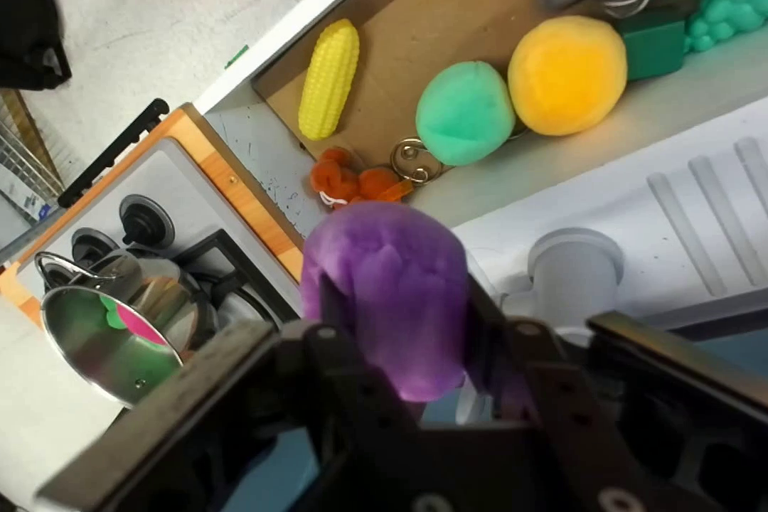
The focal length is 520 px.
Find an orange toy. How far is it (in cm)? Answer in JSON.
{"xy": [377, 183], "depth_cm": 42.8}
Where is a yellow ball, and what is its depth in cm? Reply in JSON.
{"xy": [567, 75], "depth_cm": 31.6}
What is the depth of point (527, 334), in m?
0.130
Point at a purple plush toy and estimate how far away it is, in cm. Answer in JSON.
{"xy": [387, 264], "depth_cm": 15.7}
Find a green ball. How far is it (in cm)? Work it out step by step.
Location: (464, 114)
Edges: (422, 140), (506, 86)
Size in pixels = sqrt((506 - 422)^2 + (140 - 86)^2) = 100 px
Actual size: about 6.7 cm
Distance from the camera = focal length * actual size / size in pixels = 520 * 6.7 / 100 = 34.8 cm
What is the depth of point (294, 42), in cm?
38.4
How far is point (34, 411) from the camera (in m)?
2.140
